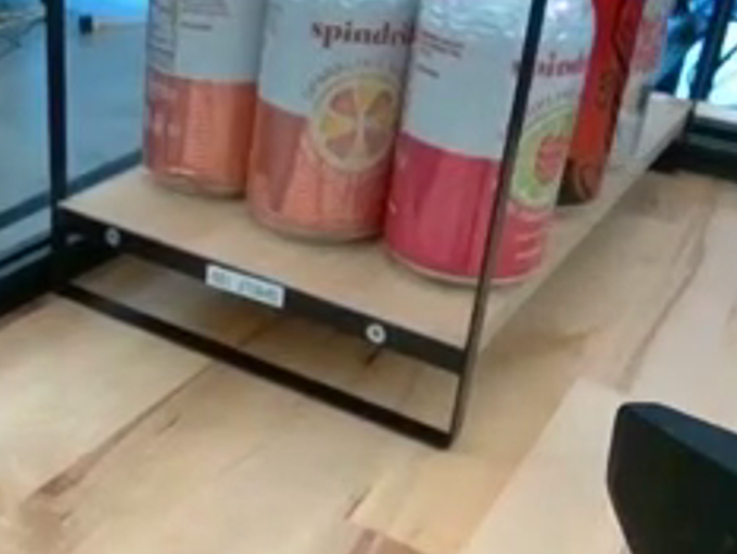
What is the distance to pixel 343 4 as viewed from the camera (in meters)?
0.388

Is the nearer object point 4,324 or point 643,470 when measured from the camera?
point 643,470

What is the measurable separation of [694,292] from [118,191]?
304mm

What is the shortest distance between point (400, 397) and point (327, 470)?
0.205 ft

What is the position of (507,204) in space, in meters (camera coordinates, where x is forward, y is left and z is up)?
(0.370, -0.046, 0.025)

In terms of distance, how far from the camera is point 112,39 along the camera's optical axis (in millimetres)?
3454

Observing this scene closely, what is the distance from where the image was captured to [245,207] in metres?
0.448

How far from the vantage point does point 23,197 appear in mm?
2370

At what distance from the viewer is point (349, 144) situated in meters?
0.412

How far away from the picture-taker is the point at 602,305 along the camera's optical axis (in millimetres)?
536

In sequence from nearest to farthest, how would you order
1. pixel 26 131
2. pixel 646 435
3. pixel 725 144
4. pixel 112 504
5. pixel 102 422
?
pixel 646 435, pixel 112 504, pixel 102 422, pixel 725 144, pixel 26 131

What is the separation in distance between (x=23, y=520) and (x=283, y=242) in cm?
16.4

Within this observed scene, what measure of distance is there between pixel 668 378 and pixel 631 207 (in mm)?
203

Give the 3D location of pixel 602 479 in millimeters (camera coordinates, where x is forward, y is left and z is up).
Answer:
(395, -82, -73)

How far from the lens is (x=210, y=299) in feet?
1.537

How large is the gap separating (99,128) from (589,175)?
7.948 feet

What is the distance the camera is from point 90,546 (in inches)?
12.24

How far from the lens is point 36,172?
251.7cm

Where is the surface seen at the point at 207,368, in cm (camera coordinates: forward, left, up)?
(41.3, 6.6, -3.7)

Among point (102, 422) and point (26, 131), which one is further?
point (26, 131)

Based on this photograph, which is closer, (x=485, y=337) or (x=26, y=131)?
(x=485, y=337)

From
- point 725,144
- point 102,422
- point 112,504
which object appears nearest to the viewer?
point 112,504

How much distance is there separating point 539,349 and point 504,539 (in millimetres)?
147
